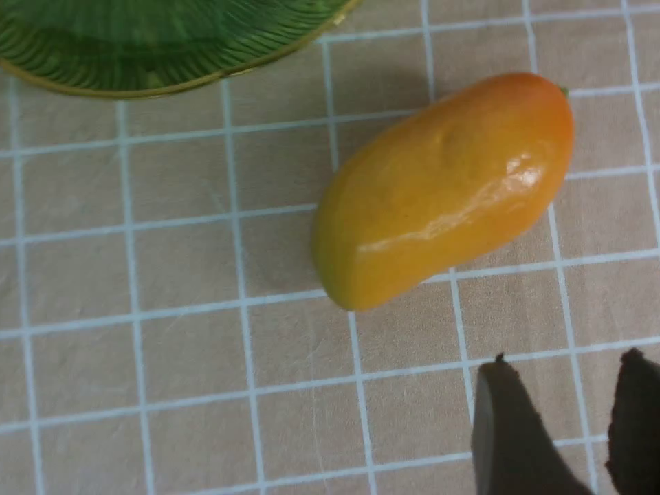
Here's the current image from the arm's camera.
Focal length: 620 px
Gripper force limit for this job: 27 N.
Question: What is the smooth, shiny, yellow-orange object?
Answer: A mango, possibly artificial

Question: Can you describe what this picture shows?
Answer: A yellow-orange mango lies on a beige surface with a pale grid, with part of a green dish at the top left and dark gripper fingers at the bottom right.

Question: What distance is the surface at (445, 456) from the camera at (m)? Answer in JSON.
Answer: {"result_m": 0.276}

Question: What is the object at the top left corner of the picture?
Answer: A green ribbed plate or bowl

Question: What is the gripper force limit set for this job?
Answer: The gripper force limit is 27 N.

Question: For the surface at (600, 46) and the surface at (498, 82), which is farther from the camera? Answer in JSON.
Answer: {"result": "surface at (600, 46)"}

